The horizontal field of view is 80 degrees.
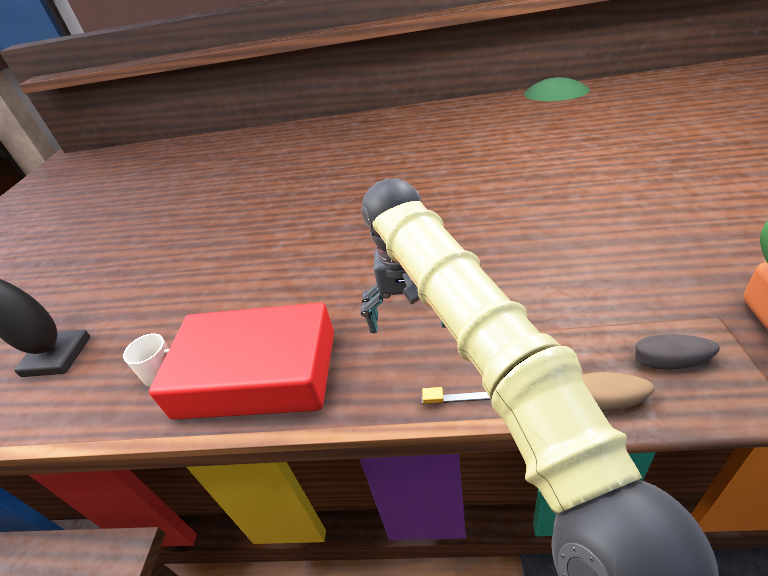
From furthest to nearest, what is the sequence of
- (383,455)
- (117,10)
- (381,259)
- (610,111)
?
(117,10) > (610,111) > (383,455) > (381,259)

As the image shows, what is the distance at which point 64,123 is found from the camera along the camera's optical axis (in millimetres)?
2793

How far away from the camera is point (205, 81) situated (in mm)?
2606

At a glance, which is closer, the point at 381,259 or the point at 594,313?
the point at 381,259

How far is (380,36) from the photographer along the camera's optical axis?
7.581 feet

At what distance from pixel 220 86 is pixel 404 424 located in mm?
2339

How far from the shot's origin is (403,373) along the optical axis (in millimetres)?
1216

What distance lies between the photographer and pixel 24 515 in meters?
1.544

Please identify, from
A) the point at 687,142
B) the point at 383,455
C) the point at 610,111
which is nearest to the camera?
the point at 383,455

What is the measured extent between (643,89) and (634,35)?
0.312 m

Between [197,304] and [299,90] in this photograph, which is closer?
[197,304]

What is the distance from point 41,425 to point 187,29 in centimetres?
210.0

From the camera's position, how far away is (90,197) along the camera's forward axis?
92.72 inches

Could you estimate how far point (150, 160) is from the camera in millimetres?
2612

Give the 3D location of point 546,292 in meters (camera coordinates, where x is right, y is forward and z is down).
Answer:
(0.480, 1.360, 0.013)

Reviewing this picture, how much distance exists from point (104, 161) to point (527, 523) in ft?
9.570

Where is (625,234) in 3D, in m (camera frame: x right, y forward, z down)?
(0.789, 1.504, -0.175)

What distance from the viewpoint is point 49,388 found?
1371mm

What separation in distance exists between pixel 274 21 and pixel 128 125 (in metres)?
1.129

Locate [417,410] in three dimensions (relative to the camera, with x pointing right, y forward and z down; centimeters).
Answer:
(8.2, 112.5, 29.9)

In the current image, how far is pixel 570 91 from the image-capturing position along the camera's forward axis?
238.0 cm

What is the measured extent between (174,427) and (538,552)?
1.502 m
